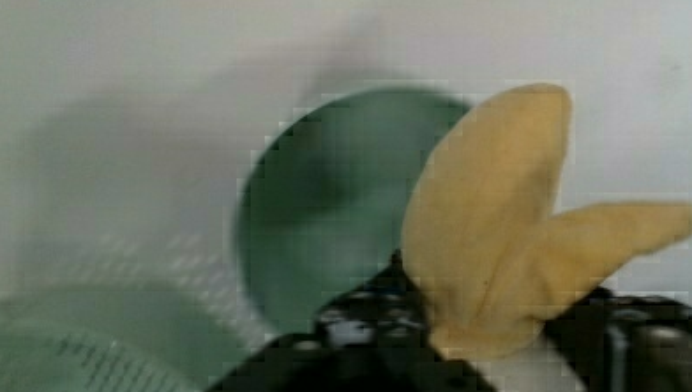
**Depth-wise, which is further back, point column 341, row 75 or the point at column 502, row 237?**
point column 341, row 75

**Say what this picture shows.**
A soft-looking yellow object with two lobes is at a black gripper, in front of a round green dish on a pale surface, with a green perforated item at the lower left.

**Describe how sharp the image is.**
Blurry, with blocky compression artifacts

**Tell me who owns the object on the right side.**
Can't tell from the photo

